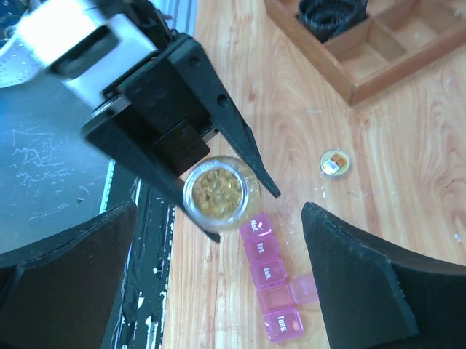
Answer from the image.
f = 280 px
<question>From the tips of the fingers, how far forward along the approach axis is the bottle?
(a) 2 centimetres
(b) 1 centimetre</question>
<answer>(a)</answer>
